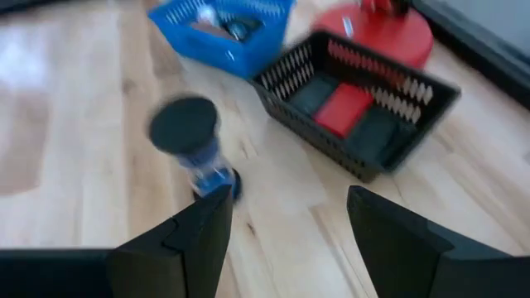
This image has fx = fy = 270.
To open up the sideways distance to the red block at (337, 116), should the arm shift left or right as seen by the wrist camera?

Left

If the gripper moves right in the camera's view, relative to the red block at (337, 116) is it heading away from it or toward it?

Toward it

